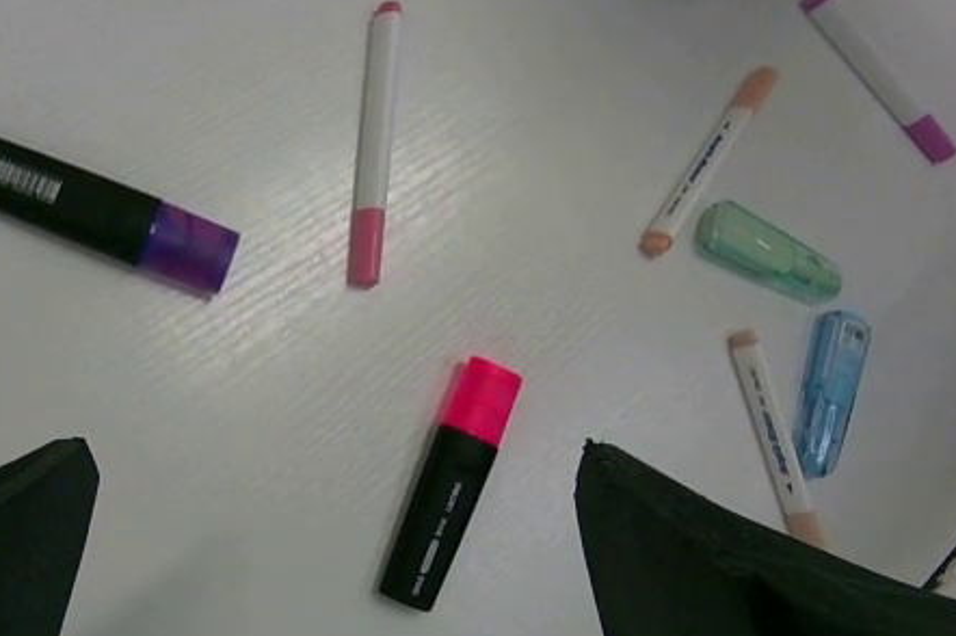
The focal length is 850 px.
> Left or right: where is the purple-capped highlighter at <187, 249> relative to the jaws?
In this image, the purple-capped highlighter at <187, 249> sits on the gripper's left.
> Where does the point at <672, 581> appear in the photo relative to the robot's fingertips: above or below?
The point at <672, 581> appears below the robot's fingertips in the photo.
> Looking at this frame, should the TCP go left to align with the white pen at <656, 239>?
No
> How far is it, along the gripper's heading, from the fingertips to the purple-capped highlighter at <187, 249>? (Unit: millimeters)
The approach-axis offset between the TCP and the purple-capped highlighter at <187, 249> is 152 mm.
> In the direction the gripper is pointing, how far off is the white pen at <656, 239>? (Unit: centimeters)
Ignoring sideways offset, the white pen at <656, 239> is ahead of the fingertips along the gripper's pointing direction by 21.4 cm.
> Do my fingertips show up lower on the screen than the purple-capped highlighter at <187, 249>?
Yes.
